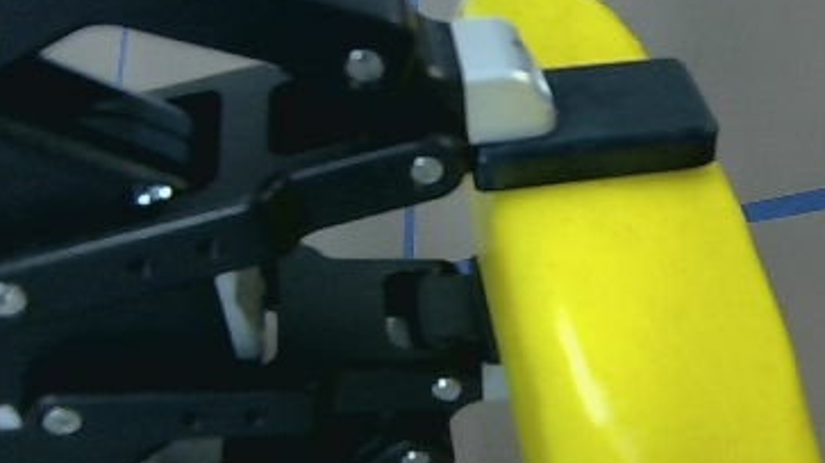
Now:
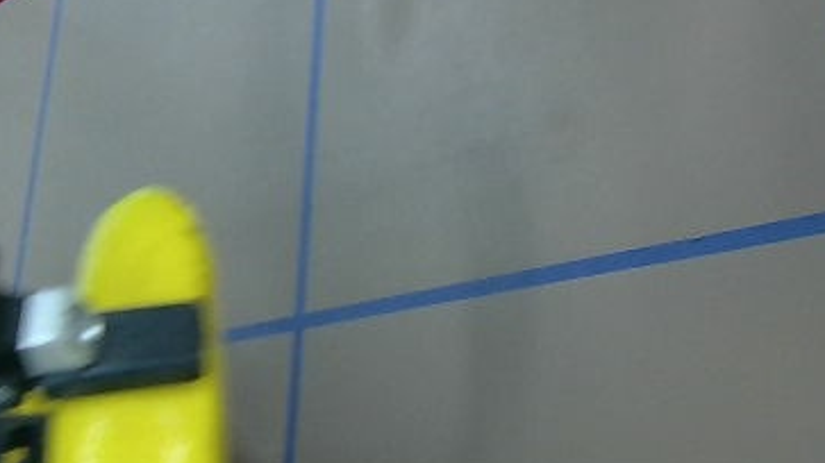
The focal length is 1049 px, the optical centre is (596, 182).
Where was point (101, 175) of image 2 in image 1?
hidden
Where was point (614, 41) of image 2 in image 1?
out of view
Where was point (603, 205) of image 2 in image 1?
[747, 150]
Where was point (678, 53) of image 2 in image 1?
out of view
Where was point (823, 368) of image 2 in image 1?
out of view
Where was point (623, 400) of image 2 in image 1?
hidden
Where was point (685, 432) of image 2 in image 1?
out of view
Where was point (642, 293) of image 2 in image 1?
[796, 245]
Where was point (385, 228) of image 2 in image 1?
hidden
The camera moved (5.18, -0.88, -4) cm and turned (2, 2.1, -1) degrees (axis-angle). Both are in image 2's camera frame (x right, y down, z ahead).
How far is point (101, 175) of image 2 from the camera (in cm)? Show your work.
Match in image 1: hidden, so can't triangulate
Estimated depth ≈ 89.4 cm
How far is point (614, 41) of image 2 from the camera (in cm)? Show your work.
Match in image 1: out of view, so can't triangulate
Estimated depth ≈ 58.1 cm
